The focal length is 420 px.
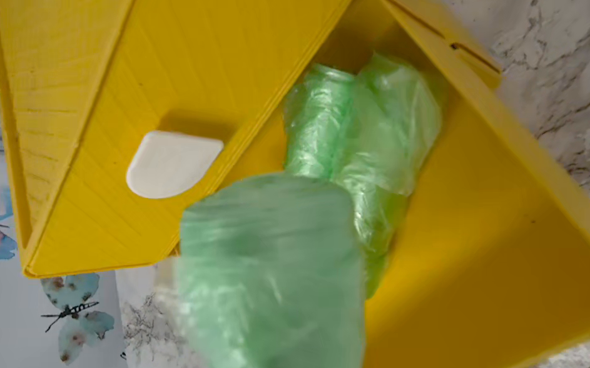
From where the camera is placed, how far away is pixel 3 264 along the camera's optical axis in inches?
24.97

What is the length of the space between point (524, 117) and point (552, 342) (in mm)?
170

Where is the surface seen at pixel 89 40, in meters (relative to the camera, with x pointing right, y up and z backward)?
(-0.073, 0.047, -0.148)

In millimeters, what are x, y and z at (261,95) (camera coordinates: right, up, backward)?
(-14, 34, -176)

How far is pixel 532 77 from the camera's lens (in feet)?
0.838

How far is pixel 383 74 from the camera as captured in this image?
0.609 ft

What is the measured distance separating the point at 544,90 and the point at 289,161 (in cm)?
15.4

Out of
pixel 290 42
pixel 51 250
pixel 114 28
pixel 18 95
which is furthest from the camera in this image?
pixel 18 95

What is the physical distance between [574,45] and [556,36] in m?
0.011

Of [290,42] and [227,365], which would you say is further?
[290,42]

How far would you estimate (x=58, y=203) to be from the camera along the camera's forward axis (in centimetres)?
17.2

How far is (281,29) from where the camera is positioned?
154mm

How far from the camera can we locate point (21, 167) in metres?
0.219

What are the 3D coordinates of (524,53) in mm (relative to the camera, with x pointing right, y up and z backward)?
(137, 72, -259)

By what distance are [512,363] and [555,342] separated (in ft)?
0.049

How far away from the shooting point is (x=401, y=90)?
0.180 m

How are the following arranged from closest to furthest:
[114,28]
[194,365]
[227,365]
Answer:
[227,365] < [114,28] < [194,365]

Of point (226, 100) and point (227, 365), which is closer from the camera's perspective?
point (227, 365)

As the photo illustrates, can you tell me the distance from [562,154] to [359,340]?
0.217 meters

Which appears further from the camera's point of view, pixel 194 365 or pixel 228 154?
pixel 194 365

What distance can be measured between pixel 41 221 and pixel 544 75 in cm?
27.4

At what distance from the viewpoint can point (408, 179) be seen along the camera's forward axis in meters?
0.190

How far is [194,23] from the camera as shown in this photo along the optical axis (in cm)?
13.6
